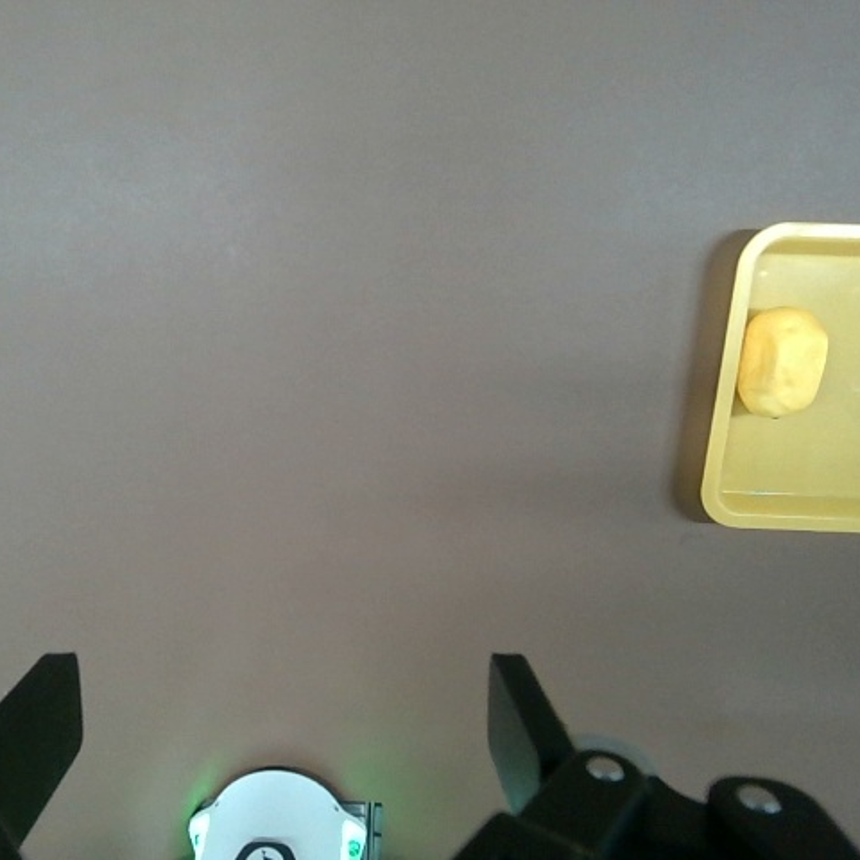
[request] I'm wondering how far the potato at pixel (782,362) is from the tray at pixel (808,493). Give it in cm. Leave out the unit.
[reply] 14.2
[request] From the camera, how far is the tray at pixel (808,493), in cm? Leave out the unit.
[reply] 62.0
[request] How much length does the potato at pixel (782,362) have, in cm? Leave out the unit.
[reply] 9.2
